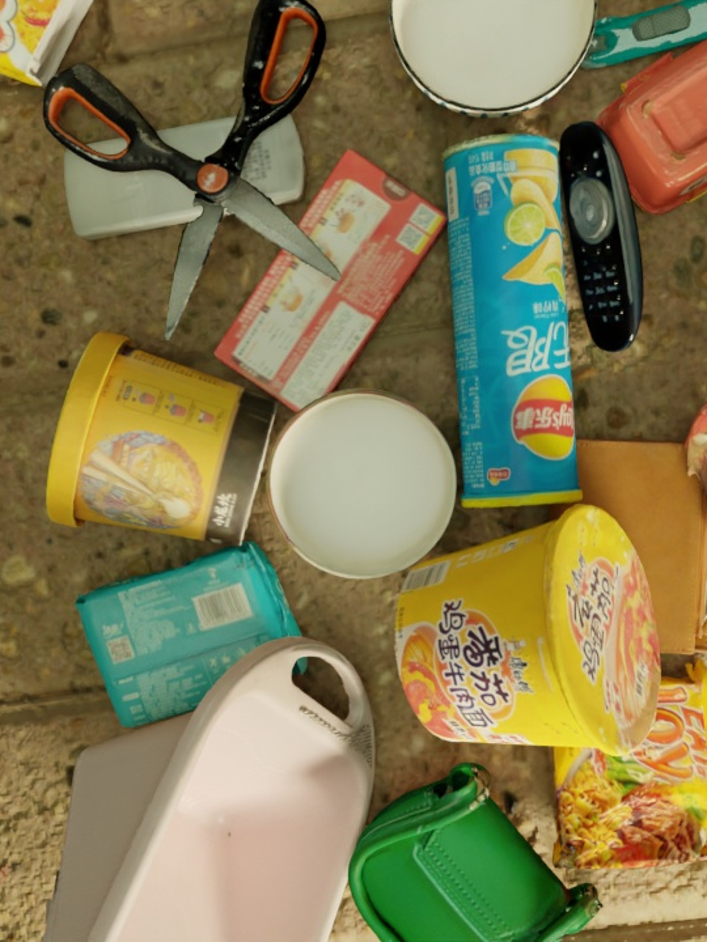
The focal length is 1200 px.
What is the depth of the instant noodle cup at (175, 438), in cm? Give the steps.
Edge pixels: (58, 421), (261, 474)
True span ≈ 12.6 cm
Apparent span = √((261 - 58)² + (474 - 421)²) = 210 px
Depth = focal length · true span / apparent span = 1200 · 12.6 / 210 = 72.0 cm
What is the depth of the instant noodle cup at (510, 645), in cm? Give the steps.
Edge pixels: (393, 637), (659, 637)
True span ≈ 15.1 cm
Apparent span = 659 - 393 = 266 px
Depth = focal length · true span / apparent span = 1200 · 15.1 / 266 = 68.1 cm
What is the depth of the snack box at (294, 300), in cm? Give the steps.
Edge pixels: (398, 181), (259, 387)
True span ≈ 15.4 cm
Apparent span = √((398 - 259)² + (387 - 181)²) = 249 px
Depth = focal length · true span / apparent span = 1200 · 15.4 / 249 = 74.2 cm
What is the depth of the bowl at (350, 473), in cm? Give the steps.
Edge pixels: (267, 480), (457, 480)
True span ≈ 11.6 cm
Apparent span = 457 - 267 = 190 px
Depth = focal length · true span / apparent span = 1200 · 11.6 / 190 = 73.3 cm
